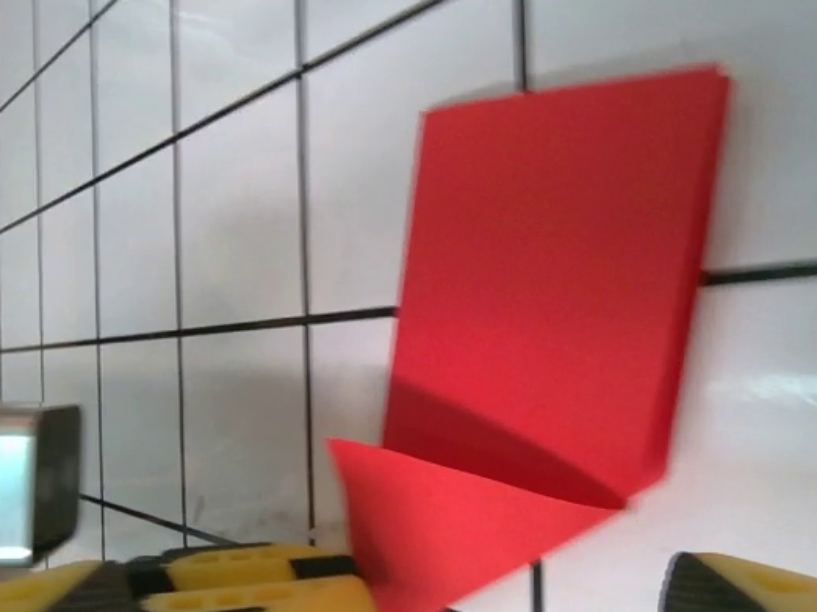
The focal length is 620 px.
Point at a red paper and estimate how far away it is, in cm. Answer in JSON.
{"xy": [562, 202], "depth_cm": 17.2}
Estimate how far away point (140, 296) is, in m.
0.344
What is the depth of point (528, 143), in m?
0.178
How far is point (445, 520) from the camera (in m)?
0.179
